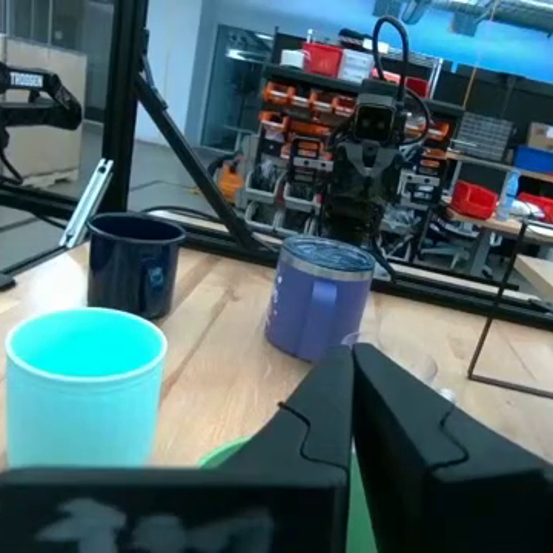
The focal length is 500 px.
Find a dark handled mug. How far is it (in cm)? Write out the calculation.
Location: (119, 266)
Edge pixels: (89, 255), (175, 272)
Size in pixels = √((175 − 89)² + (272 − 255)²) = 88 px
True size ≈ 8.4 cm
Depth = focal length × true size ÷ size in pixels = 500 × 8.4 ÷ 88 = 47.7 cm
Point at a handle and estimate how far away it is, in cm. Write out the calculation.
Location: (320, 315)
Edge pixels: (310, 356), (328, 281)
Size in pixels = √((328 − 310)² + (356 − 281)²) = 77 px
True size ≈ 7.6 cm
Depth = focal length × true size ÷ size in pixels = 500 × 7.6 ÷ 77 = 49.4 cm
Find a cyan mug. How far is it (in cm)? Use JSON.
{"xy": [77, 386], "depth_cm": 24.7}
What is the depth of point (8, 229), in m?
3.03
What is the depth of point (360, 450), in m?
0.09
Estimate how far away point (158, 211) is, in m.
0.90
